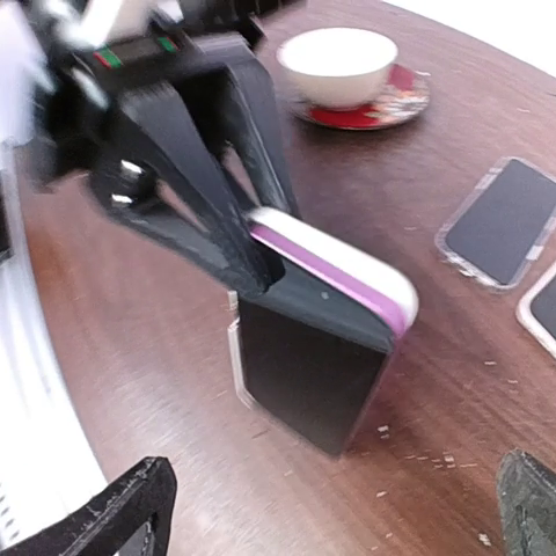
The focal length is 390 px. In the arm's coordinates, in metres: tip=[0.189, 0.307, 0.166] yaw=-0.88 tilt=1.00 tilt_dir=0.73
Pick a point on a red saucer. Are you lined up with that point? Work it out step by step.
Red saucer: pixel (402, 101)
Where the gripper would land if lowered straight down: (352, 497)
Offset right in the picture ≈ 0.074 m
Offset up in the picture ≈ 0.386 m
Picture right, in the arm's axes = (cos(yaw), sin(yaw)) = (cos(-0.88), sin(-0.88)) = (0.637, -0.771)
Picture up, in the arm's axes = (-sin(yaw), cos(yaw)) = (0.771, 0.637)
Move = offset right × picture right + offset up × picture up = 0.074 × (0.637, -0.771) + 0.386 × (0.771, 0.637) = (0.345, 0.189) m
Goal = tip + move = (0.189, 0.307) + (0.345, 0.189) = (0.534, 0.496) m
Length of the move = √(0.345² + 0.189²) = 0.393 m
Lined up (within 0.02 m)? 0.393 ≥ 0.02, so no
